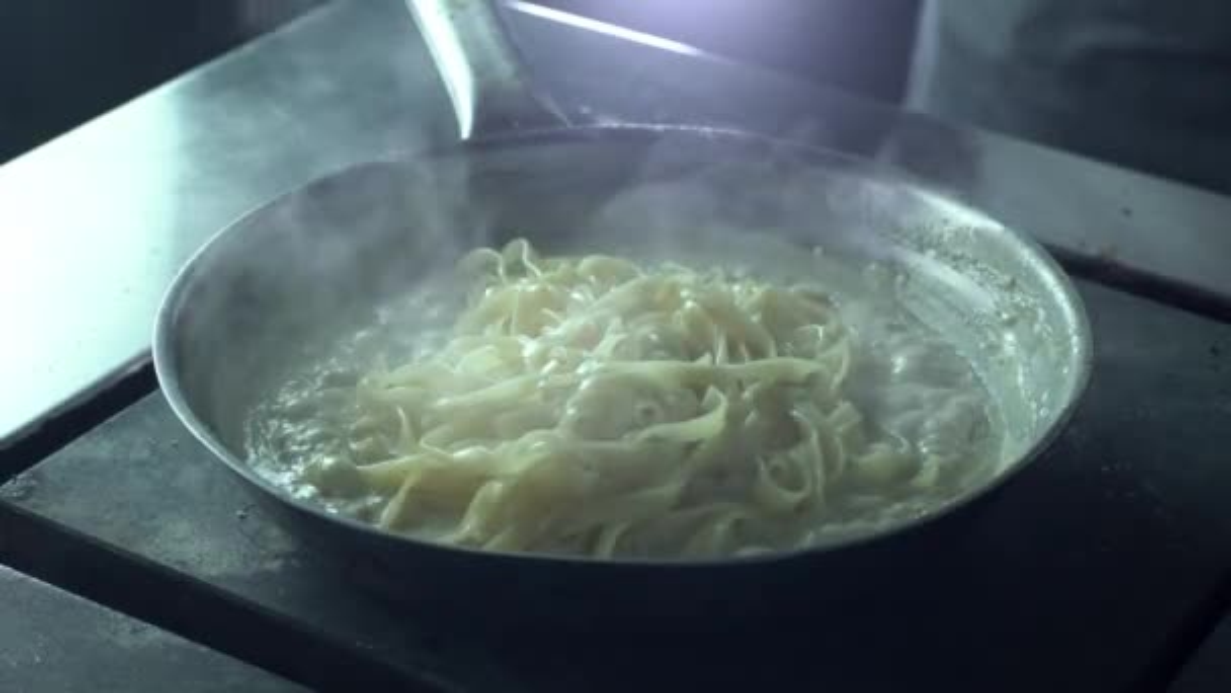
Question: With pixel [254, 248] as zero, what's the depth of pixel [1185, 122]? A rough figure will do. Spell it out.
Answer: thirty-two centimetres

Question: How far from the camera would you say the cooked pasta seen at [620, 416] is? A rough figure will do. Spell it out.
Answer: seventy-eight centimetres

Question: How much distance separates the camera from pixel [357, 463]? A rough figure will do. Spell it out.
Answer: seventy-nine centimetres

